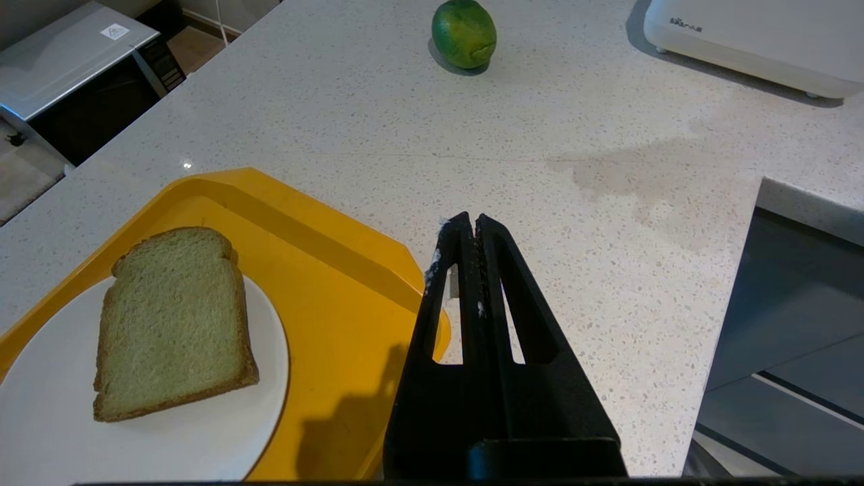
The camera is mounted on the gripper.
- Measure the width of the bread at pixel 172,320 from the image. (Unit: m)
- About 0.110 m across.
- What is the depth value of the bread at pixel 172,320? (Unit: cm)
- About 32.8 cm from the camera.
